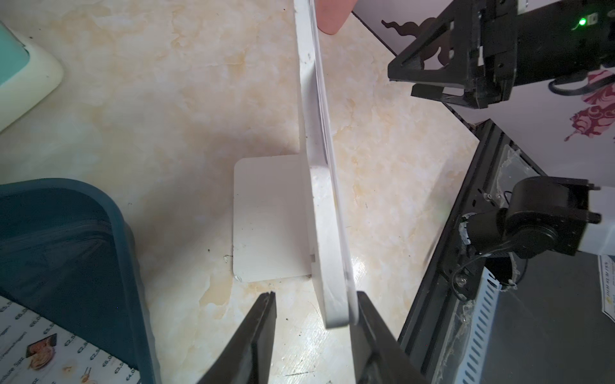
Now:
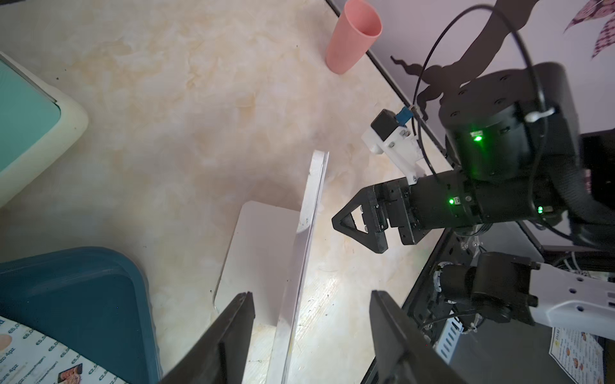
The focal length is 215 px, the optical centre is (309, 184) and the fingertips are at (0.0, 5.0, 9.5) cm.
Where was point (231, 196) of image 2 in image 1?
[226, 151]
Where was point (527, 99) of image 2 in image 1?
out of view
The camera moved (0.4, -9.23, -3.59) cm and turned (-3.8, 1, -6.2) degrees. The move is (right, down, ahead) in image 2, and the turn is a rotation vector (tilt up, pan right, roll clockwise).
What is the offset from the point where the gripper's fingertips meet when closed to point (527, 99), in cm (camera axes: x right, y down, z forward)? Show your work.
Match in image 1: out of view, so can't triangulate
Depth ≈ 14.3 cm
Right of the camera ≈ 14.6 cm
Down from the camera ≈ -5.3 cm
Offset = (right, down, depth) - fingertips = (14.6, -5.3, 14.3) - (0.0, 5.0, 9.5) = (14.6, -10.3, 4.8) cm
Would the fingertips close on that exact spot? no
